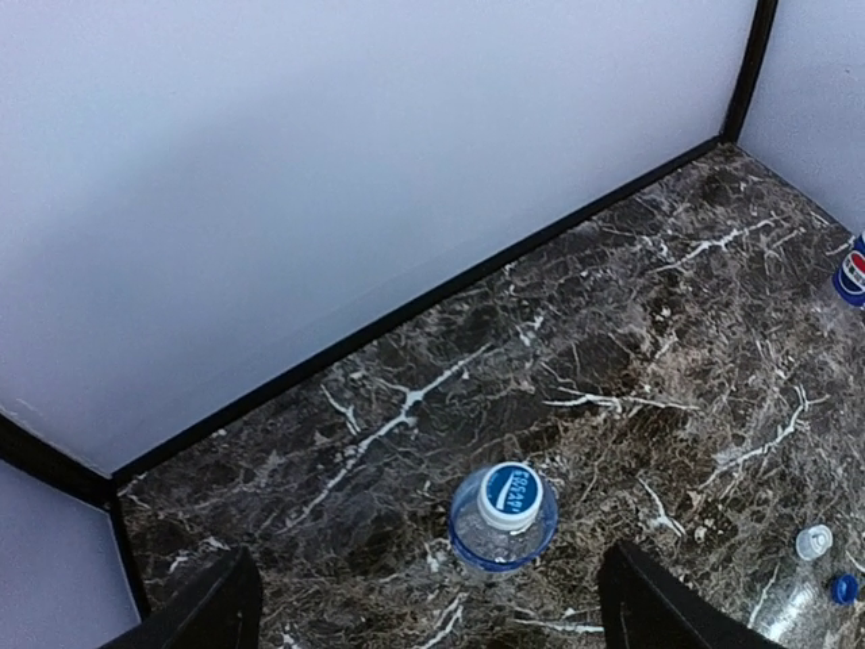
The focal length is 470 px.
Prompt: Current distance from fingertips to the blue label located at (511, 487) (m)?
Response: Measured at the fingertips, my distance to the blue label located at (511, 487) is 0.123 metres.

Prompt: Need the left-right offset of the bottle located at (503, 519) wrt the fingertips. Report lengths in m.
Response: To be in line with the bottle located at (503, 519), the fingertips should slide 0.035 metres to the right.

Prompt: how far forward along the approach axis is the bottle located at (503, 519) relative to the finger tips
Report lengths in m.
Response: The forward distance from the fingertips along the gripper's axis to the bottle located at (503, 519) is 0.085 metres.

